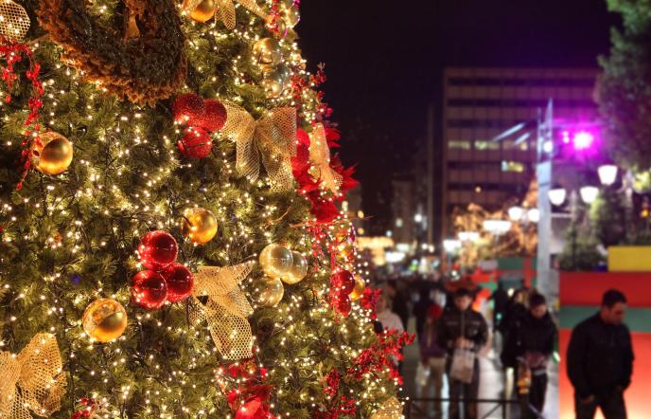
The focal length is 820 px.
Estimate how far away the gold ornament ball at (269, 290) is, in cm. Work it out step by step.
Endpoints: (271, 277), (271, 307)
Physical span ~ 14.8 cm
Span in the image = 307 - 277 = 30 px
Distance = focal length * physical span / span in the image = 820 * 14.8 / 30 = 404.5 cm
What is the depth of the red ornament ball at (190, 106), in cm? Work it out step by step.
Endpoints: (171, 107), (204, 107)
Physical span ~ 15.0 cm
Span in the image = 204 - 171 = 33 px
Distance = focal length * physical span / span in the image = 820 * 15.0 / 33 = 372.7 cm
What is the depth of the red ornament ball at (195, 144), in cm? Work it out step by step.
Endpoints: (177, 144), (212, 144)
Physical span ~ 16.4 cm
Span in the image = 212 - 177 = 35 px
Distance = focal length * physical span / span in the image = 820 * 16.4 / 35 = 384.2 cm
